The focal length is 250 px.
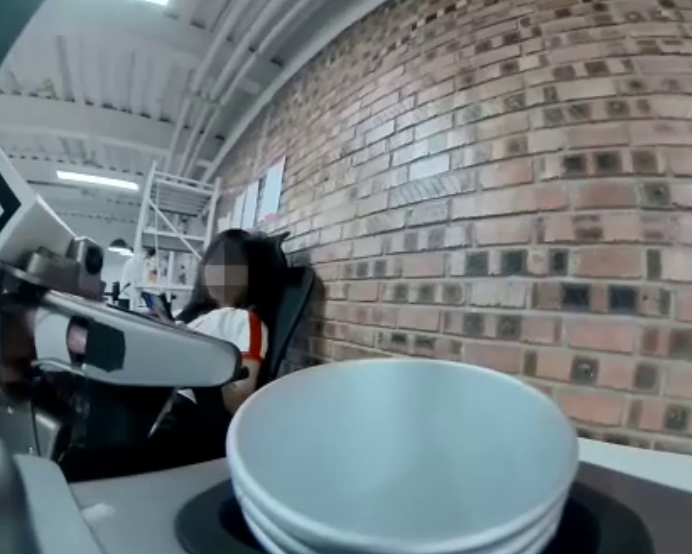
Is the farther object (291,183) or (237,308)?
(291,183)

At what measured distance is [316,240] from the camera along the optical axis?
34.36 inches

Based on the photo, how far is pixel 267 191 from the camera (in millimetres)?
1293

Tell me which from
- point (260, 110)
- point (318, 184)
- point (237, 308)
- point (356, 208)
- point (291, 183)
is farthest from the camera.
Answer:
point (260, 110)

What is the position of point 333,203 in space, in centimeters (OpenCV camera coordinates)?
(-4.4, -23.4, 83.1)

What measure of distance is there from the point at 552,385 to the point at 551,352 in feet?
0.19

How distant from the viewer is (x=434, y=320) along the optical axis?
489mm

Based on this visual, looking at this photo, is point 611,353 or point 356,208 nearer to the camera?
point 611,353

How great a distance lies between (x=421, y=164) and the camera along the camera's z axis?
1.909ft

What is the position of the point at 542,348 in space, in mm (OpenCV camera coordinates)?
(314, 108, 318)

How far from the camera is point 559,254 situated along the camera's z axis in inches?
12.75

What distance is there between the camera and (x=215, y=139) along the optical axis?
3008 mm

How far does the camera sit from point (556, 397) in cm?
28.4

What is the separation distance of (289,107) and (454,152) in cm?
118.7

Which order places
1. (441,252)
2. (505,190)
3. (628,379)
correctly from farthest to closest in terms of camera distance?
1. (441,252)
2. (505,190)
3. (628,379)

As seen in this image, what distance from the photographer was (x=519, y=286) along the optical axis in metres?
0.37

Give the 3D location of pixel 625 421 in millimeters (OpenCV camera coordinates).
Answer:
(402, 199, 190)

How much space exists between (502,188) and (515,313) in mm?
240

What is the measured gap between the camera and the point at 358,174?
755mm

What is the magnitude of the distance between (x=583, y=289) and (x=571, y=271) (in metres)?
0.04

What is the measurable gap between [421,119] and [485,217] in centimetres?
34.5

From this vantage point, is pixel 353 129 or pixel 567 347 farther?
pixel 353 129

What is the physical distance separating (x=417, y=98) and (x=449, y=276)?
1.671 ft
